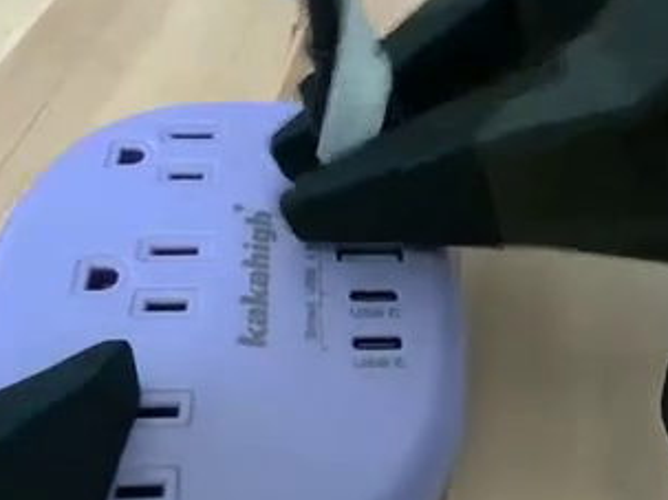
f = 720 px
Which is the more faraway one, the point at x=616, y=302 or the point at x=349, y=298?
the point at x=616, y=302
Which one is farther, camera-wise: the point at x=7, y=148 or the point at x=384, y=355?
the point at x=7, y=148
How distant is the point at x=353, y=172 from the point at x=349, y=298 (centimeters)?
2.2 centimetres
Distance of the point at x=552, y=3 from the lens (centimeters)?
12.7 centimetres
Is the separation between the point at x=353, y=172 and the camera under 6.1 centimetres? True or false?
false
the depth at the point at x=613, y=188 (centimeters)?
11.0 centimetres
